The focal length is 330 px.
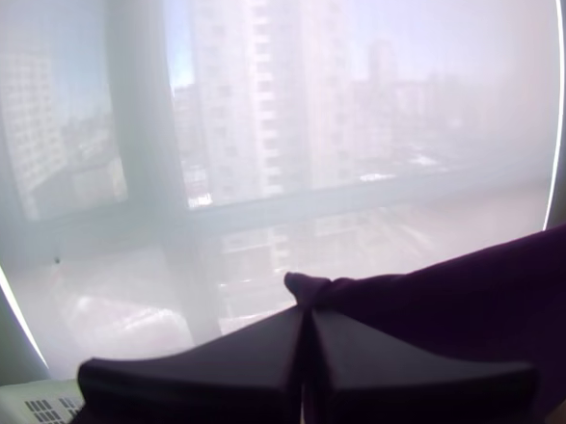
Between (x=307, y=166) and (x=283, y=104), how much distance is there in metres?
0.159

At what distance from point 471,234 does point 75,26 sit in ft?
4.094

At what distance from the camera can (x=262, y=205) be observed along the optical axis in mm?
800

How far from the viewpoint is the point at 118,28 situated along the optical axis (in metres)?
0.573

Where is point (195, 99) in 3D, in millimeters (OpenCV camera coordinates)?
(-191, -243, 675)

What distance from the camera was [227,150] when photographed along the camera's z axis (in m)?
0.733

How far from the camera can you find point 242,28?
0.638 metres

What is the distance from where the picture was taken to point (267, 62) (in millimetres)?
677

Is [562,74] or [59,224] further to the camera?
[562,74]

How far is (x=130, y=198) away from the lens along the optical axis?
0.713 meters

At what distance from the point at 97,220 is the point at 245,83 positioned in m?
0.464

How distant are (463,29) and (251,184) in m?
0.717

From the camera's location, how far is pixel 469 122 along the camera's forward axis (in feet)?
2.690

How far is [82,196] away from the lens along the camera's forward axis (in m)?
0.678

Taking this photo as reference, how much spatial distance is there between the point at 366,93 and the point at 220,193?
419 millimetres

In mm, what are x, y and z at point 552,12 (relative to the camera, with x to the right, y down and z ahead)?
(940, -744, 728)

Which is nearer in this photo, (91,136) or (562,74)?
(91,136)

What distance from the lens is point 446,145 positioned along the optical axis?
836mm

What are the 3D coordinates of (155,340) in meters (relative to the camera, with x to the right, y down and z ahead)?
(-0.370, 0.363, 0.855)

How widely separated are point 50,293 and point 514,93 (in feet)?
4.875

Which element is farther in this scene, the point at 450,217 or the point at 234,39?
the point at 450,217
